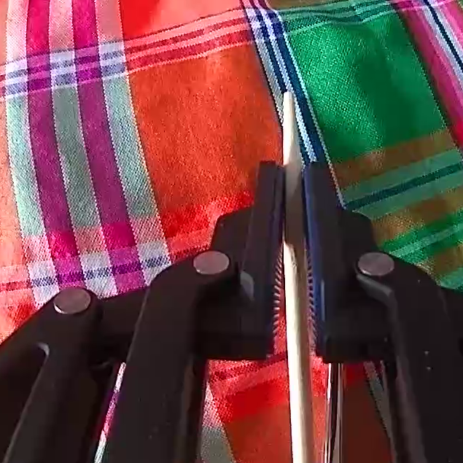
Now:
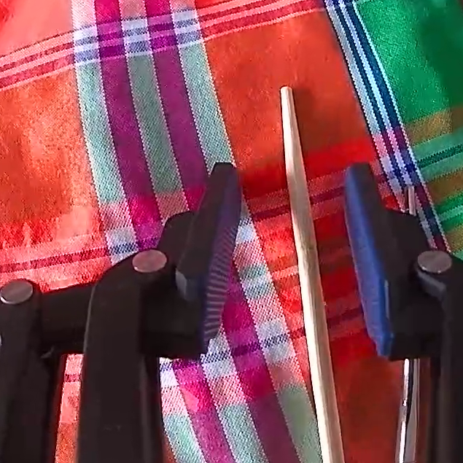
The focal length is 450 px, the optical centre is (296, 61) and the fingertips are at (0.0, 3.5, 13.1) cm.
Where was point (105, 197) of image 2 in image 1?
[27, 230]
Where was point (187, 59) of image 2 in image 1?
[110, 92]
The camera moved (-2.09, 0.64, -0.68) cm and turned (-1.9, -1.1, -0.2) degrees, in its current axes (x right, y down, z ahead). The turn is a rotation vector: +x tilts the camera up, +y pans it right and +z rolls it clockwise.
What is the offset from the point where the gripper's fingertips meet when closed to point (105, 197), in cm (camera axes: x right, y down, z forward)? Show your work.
In image 1: (27, 230)
Lens distortion: too large to triangulate
Depth by eye: about 11.8 cm
Right of the camera: about -5.6 cm
Down from the camera: about 3.9 cm
From the fingertips = (right, down, depth) - fingertips = (-5.6, 3.9, 11.8) - (0.0, 3.5, 13.1) = (-5.6, 0.4, -1.3) cm
Between the fingers? no
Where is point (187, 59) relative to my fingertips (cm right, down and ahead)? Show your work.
In image 1: (110, 92)
Lens distortion: too large to triangulate
Depth by eye: about 14.0 cm
Right of the camera = (x - centre x) * depth / focal length = (187 - 296) * 14.0 / 450 = -3.4 cm
Down from the camera = (y - centre y) * depth / focal length = (59 - 61) * 14.0 / 450 = -0.1 cm
From the fingertips = (right, down, depth) - fingertips = (-3.4, -0.1, 14.0) - (0.0, 3.5, 13.1) = (-3.4, -3.6, 0.9) cm
Between the fingers? no
